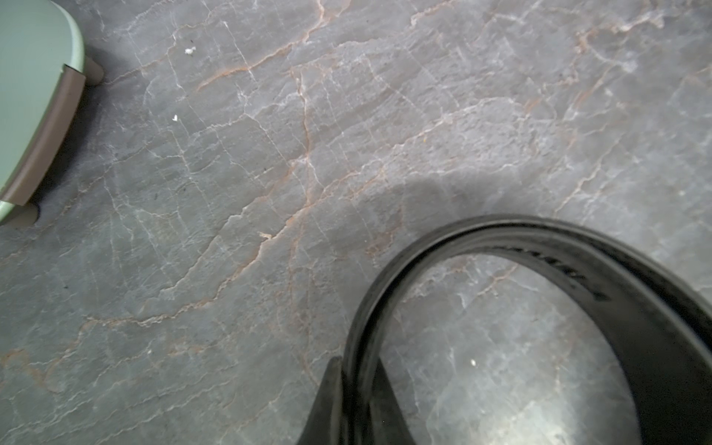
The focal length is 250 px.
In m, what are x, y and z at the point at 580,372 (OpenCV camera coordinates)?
(0.090, 0.054, 0.098)

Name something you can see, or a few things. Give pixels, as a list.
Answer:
- coiled belt (539, 235)

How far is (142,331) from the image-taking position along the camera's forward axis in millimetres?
124

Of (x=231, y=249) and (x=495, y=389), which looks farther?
(x=231, y=249)

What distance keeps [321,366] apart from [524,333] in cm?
8.7

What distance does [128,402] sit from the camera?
0.120 m

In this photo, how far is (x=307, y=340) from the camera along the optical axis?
11.3cm

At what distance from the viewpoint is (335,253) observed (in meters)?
0.118

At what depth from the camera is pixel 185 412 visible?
0.115 m

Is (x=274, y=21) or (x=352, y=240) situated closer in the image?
(x=352, y=240)

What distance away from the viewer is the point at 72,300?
132 millimetres

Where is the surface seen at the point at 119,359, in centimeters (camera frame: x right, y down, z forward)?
(-11.7, 6.3, 12.4)

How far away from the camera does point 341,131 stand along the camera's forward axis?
5.01 inches

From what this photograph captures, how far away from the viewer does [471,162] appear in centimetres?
11.6

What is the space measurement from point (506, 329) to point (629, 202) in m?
0.073

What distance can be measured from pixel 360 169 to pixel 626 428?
142mm
